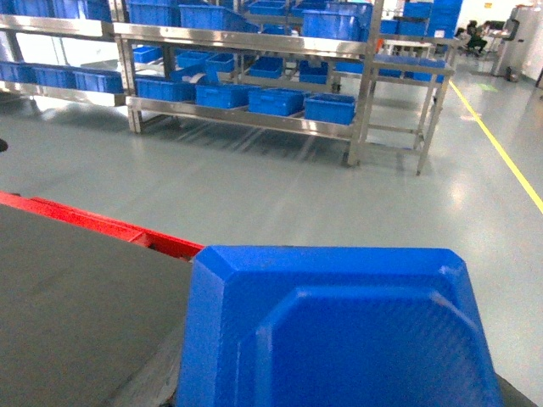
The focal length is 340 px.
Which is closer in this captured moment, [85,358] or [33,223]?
[85,358]

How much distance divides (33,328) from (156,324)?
4.39 inches

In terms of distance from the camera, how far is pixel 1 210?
0.491m

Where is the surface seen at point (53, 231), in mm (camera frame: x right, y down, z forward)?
(-303, 26, 457)

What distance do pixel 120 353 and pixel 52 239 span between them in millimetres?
218

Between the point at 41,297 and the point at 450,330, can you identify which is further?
the point at 41,297

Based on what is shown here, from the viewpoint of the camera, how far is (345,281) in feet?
0.213

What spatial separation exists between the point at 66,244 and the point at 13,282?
0.074 m

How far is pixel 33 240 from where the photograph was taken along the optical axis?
439mm

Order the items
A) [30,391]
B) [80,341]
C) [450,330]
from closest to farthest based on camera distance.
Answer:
[450,330]
[30,391]
[80,341]

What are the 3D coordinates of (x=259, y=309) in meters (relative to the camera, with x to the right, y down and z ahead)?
(-0.004, 0.018, 0.064)

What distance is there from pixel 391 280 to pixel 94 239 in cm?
46.5

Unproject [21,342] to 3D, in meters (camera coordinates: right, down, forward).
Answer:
(-0.234, 0.119, 0.310)

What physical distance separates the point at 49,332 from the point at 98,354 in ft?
0.189

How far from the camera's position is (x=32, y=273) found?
38.8 centimetres

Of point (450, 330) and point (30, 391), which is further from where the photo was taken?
point (30, 391)

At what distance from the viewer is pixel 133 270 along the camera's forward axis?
1.331 feet

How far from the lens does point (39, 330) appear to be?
324mm

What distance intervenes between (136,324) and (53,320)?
0.260 ft

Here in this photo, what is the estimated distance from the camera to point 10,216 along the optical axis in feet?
1.577

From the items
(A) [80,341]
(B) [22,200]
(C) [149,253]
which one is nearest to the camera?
(A) [80,341]

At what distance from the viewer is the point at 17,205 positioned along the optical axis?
0.520 meters

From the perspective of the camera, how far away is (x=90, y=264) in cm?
40.7
